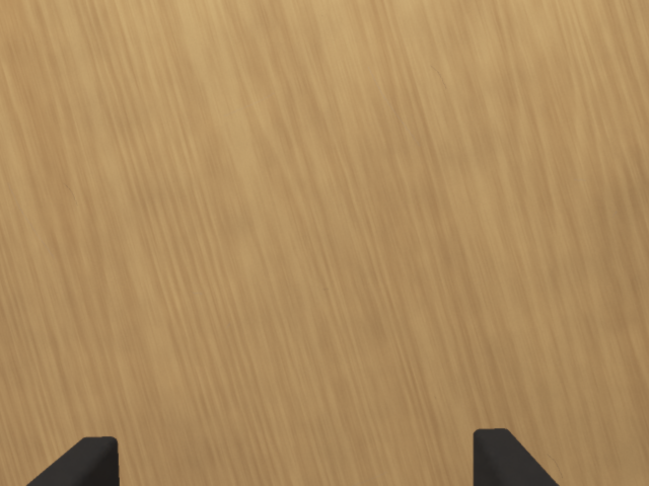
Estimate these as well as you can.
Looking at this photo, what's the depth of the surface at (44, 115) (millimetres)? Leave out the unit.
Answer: 424
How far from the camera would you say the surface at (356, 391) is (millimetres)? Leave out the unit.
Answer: 402
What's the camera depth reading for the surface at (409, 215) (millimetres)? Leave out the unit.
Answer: 397
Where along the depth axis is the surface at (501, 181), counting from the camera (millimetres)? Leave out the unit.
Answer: 390
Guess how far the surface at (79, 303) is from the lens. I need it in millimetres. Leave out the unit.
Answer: 422
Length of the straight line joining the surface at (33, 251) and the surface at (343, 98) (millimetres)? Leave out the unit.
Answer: 196
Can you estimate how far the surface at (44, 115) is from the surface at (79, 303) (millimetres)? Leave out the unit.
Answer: 108
